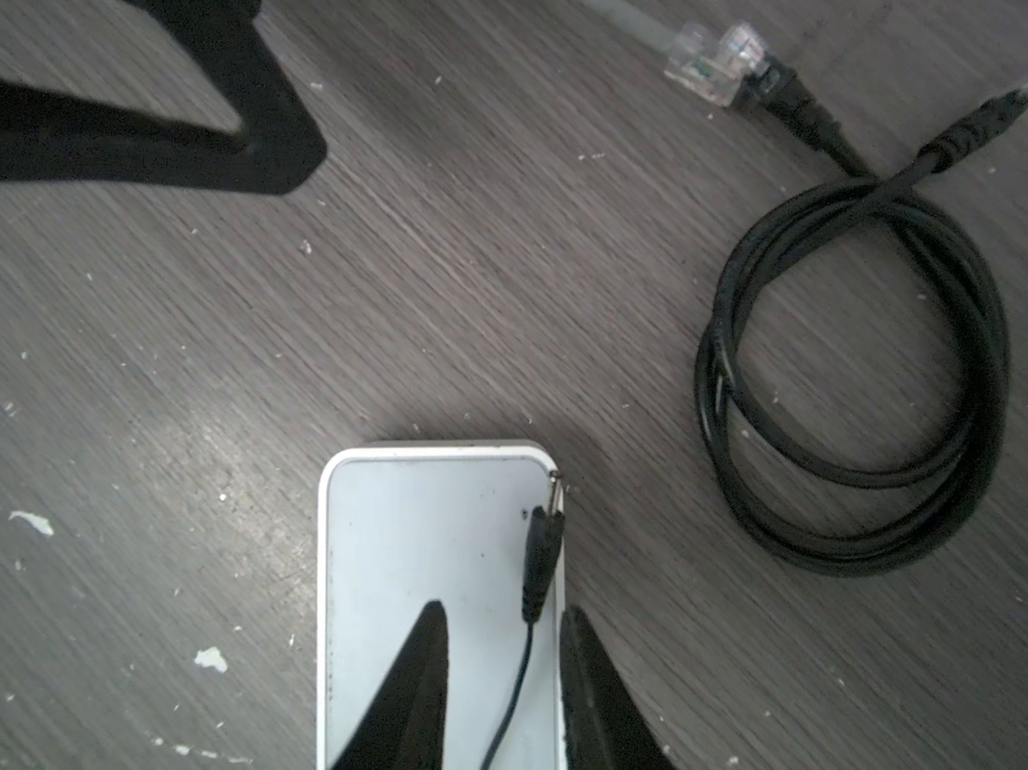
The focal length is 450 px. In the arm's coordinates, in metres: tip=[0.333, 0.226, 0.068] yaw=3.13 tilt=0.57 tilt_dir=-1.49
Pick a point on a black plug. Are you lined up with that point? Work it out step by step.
Black plug: pixel (536, 544)
Where the gripper would land: (507, 577)
Gap right in the image ≈ 0.008 m
Gap up in the image ≈ 0.010 m
Image right, in the arm's axes = (cos(yaw), sin(yaw)) = (cos(3.13), sin(3.13)) = (-1.000, 0.012)
Image up, in the arm's axes = (-sin(yaw), cos(yaw)) = (-0.012, -1.000)
Move = gap right * image right + gap up * image up = 0.008 * (-1.000, 0.012) + 0.010 * (-0.012, -1.000) = (-0.008, -0.010) m
Goal = tip + move = (0.333, 0.226) + (-0.008, -0.010) = (0.325, 0.216) m
Distance to move = sqrt((-0.008)^2 + (-0.010)^2) = 0.013 m
Lined up (within 0.02 m)? 0.013 < 0.02, so yes
